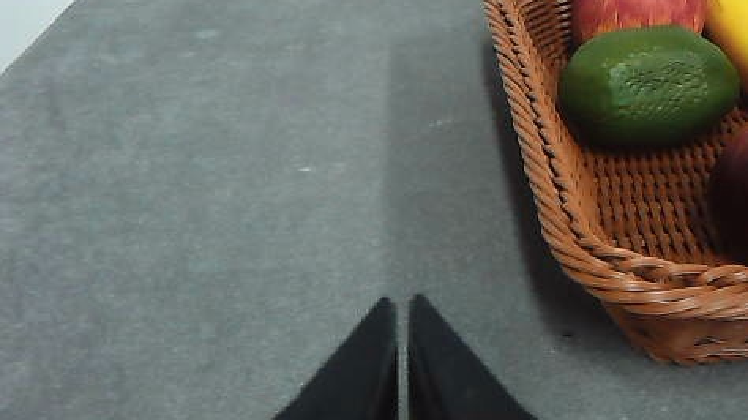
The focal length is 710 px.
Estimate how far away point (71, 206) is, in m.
0.357
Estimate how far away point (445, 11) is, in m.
0.540
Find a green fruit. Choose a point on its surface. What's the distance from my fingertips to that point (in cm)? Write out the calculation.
Where the fingertips would meet: at (408, 318), depth ≈ 12.3 cm
Green fruit: at (646, 86), depth ≈ 31.6 cm
Forward = object depth - fingertip depth = 31.6 - 12.3 = 19.3 cm
Right of the fingertips ≈ 10.6 cm
Down from the fingertips ≈ -5.6 cm
Straight-line distance = √(forward² + right² + down²) = √(19.3² + 10.6² + (-5.6)²) = 22.7 cm
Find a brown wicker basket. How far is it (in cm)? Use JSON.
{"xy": [624, 223], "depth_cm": 30.2}
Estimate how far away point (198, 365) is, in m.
0.267
